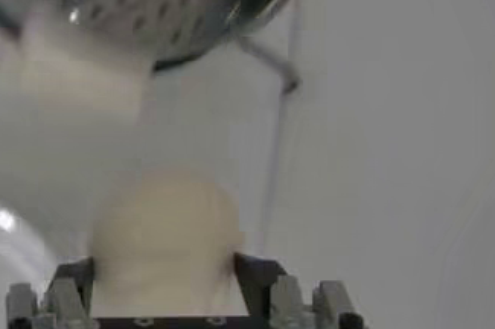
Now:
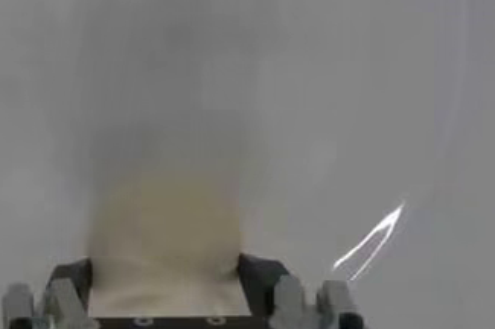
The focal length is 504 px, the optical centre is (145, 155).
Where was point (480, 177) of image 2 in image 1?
out of view
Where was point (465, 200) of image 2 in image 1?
out of view
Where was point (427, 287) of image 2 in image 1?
out of view
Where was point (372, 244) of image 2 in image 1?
out of view
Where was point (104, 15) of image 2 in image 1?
out of view
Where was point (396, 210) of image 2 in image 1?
out of view
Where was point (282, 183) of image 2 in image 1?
out of view
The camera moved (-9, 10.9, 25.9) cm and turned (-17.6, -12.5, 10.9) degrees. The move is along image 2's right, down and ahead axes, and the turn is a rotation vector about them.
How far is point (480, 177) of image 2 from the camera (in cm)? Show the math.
Same point in image 1: out of view, so can't triangulate
Depth by eye ≈ 29.6 cm
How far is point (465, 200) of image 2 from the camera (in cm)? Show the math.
Same point in image 1: out of view, so can't triangulate
Depth by eye ≈ 29.5 cm
